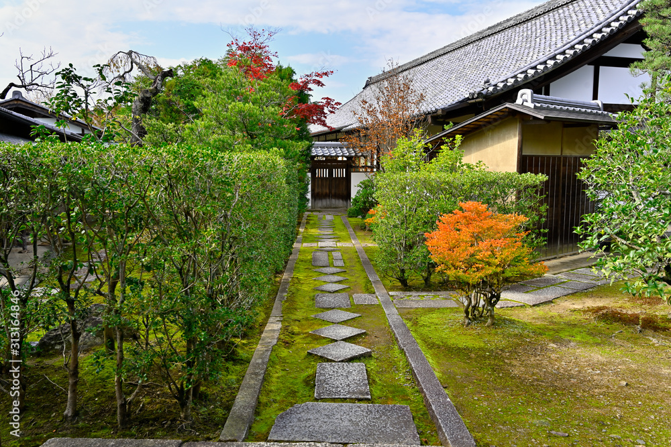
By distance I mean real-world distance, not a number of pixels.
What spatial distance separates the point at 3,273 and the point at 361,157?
20474 millimetres

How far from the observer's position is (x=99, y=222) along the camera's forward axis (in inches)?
122

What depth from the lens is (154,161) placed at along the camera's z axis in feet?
10.1

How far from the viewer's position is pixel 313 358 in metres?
4.79

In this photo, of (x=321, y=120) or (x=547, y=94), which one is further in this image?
(x=321, y=120)

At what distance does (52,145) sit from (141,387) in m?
1.90

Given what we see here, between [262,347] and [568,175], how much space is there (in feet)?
26.6

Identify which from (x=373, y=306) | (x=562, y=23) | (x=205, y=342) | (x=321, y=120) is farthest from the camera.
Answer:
(x=321, y=120)

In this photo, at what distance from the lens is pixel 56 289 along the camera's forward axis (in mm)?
3334

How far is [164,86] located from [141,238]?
1671 cm

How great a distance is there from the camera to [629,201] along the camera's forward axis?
4.84 meters

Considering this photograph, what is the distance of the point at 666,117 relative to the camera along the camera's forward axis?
15.5 feet

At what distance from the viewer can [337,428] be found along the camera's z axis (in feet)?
10.9

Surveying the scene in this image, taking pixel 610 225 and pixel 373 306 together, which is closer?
pixel 610 225

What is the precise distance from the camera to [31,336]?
194 inches

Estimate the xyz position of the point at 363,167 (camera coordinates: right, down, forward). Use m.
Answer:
(1.42, -2.88, 22.03)

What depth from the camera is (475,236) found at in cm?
566

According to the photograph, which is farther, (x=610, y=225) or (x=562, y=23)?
(x=562, y=23)

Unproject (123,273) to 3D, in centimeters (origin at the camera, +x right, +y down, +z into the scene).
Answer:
(-154, 37, 314)

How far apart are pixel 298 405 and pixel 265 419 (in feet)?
1.01

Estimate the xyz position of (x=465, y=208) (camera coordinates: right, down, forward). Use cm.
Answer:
(175, -20, 582)

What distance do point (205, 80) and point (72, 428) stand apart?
964 cm

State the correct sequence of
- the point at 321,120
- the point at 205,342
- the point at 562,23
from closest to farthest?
the point at 205,342, the point at 562,23, the point at 321,120
